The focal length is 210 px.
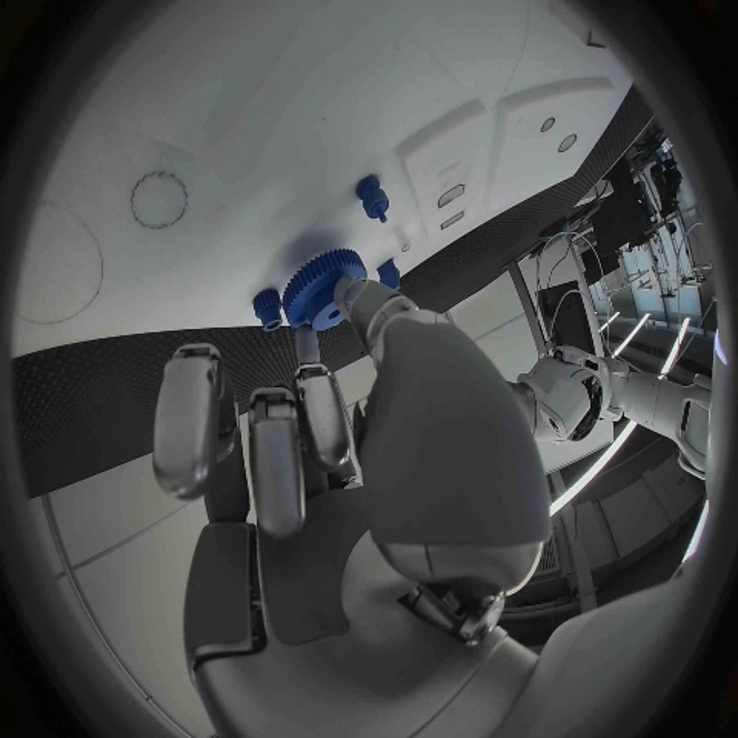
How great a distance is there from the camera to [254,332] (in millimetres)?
214

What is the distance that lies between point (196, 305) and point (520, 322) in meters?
1.472

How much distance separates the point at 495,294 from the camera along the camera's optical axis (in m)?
1.124

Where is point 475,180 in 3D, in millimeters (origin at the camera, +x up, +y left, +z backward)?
(119, -89, -125)

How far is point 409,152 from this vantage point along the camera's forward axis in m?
0.089

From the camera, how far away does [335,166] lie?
0.275 feet

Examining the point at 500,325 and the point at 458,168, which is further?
the point at 500,325

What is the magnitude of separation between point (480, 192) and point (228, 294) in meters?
0.217

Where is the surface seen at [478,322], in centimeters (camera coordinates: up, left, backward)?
(24.3, -76.1, -123.5)

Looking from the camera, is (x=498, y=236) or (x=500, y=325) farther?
(x=500, y=325)

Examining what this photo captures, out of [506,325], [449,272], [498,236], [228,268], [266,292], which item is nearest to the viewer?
[228,268]

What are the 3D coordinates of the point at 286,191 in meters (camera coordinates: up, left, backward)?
(0.069, 0.037, -0.084)

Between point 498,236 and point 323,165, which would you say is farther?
point 498,236

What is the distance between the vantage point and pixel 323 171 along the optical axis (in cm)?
8.4

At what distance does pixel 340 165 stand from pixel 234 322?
138mm

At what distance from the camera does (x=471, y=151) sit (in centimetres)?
9.5

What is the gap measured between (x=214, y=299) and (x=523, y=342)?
1.491m

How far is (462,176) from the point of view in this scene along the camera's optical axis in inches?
4.56

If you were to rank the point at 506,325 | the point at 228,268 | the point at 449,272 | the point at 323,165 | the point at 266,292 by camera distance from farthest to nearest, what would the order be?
the point at 506,325 > the point at 449,272 > the point at 266,292 > the point at 228,268 > the point at 323,165

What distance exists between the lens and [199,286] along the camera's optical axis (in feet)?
0.337

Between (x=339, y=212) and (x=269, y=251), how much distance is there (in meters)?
0.048

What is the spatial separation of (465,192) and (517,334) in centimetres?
132.1

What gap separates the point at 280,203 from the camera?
0.089 meters
